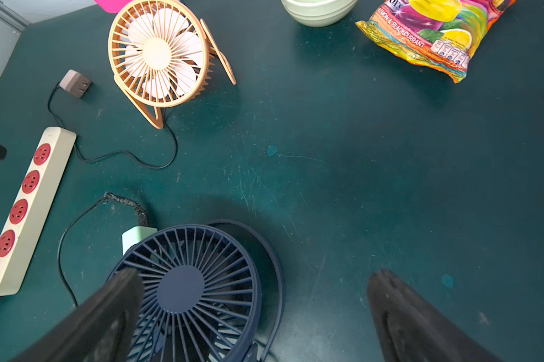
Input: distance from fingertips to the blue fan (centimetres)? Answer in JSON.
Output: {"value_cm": 11.9}
